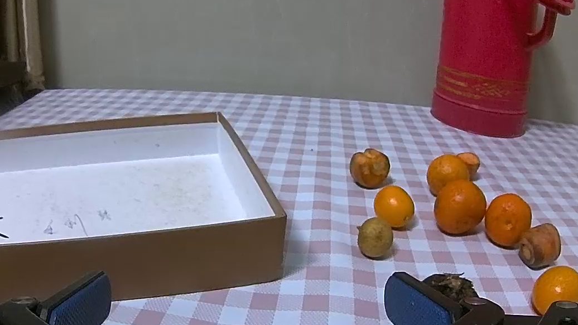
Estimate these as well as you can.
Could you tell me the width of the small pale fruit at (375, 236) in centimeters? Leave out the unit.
2.4
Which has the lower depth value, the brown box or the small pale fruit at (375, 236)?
small pale fruit
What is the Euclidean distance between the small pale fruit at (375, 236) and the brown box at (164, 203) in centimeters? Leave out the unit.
16.8
